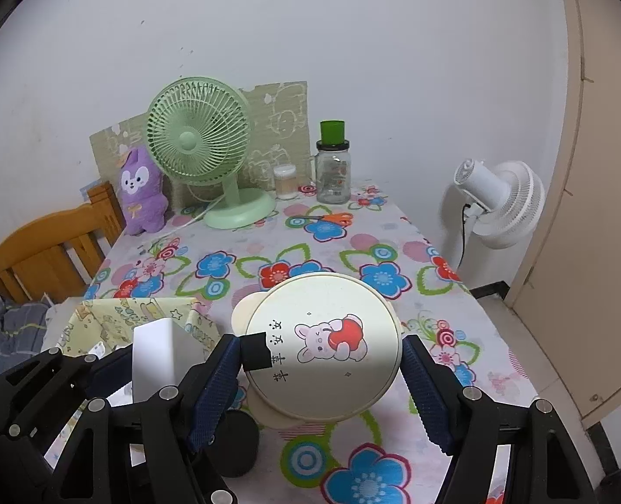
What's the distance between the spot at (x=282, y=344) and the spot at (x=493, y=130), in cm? About 96.3 centimetres.
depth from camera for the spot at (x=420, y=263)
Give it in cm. About 42.4 centimetres.
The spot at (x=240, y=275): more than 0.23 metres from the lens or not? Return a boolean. True
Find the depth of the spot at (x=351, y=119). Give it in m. About 0.635 metres.
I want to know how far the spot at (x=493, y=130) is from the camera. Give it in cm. About 68.3 centimetres.
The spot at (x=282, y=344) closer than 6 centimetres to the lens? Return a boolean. False
